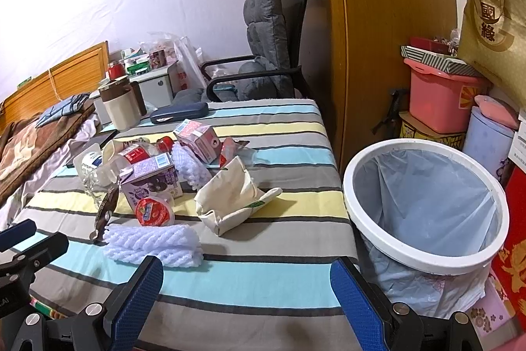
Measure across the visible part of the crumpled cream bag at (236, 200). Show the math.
Real span ≈ 5.6 cm
Edges: (214, 175), (250, 215)
Span in the image = √((250 - 214)² + (215 - 175)²) = 54 px
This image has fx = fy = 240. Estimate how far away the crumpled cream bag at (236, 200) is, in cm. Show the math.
Depth = focal length · real span / span in the image = 240 · 5.6 / 54 = 24.9 cm
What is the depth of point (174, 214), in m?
0.257
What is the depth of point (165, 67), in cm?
93.1
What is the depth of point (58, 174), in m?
0.427
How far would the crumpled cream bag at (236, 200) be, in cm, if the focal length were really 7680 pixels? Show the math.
Depth = focal length · real span / span in the image = 7680 · 5.6 / 54 = 796.4 cm
